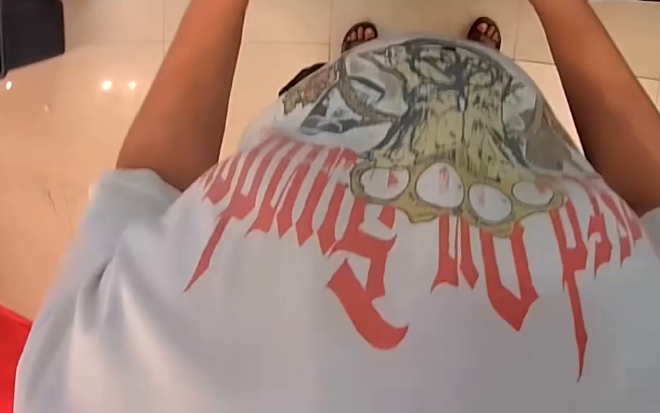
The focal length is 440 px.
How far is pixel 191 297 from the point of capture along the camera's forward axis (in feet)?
0.59

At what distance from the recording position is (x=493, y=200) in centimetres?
22.0

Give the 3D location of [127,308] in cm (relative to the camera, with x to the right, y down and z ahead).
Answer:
(-9.2, 4.9, 18.1)

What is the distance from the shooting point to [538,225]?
201mm

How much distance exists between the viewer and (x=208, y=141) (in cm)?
41.3

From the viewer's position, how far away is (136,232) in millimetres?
227

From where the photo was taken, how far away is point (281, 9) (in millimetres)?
1312

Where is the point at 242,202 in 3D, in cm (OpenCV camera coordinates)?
(-4.5, -0.1, 22.0)

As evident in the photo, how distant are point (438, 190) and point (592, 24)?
9.65 inches

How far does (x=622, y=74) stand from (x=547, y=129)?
0.09 m

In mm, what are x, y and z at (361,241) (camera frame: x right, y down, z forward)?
(14, 15, 193)

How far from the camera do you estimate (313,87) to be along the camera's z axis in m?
0.35

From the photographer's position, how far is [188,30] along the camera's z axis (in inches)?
14.19

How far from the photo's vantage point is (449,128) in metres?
0.25
